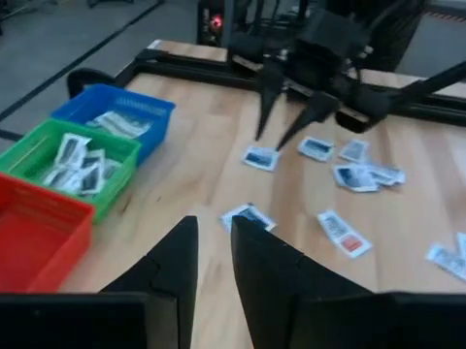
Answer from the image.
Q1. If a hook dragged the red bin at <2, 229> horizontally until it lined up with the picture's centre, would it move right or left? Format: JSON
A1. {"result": "right"}

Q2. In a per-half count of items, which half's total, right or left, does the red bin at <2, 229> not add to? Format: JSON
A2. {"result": "right"}

